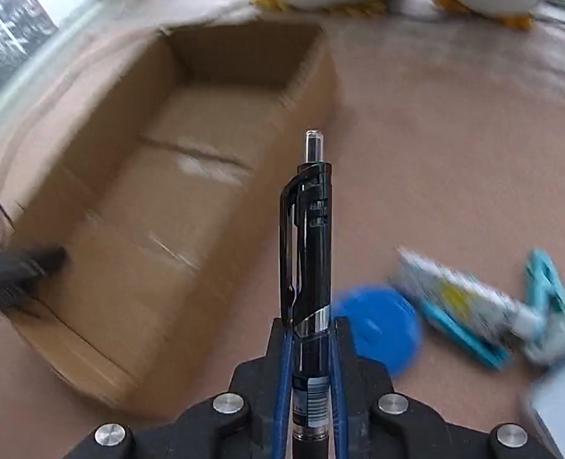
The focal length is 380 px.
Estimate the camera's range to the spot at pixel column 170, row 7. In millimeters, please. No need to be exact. Depth: 473 millimetres.
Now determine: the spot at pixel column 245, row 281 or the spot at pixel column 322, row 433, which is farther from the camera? Probably the spot at pixel column 245, row 281.
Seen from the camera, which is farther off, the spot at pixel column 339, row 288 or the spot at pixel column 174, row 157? The spot at pixel column 174, row 157 is further.
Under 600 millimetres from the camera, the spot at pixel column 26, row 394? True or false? True.
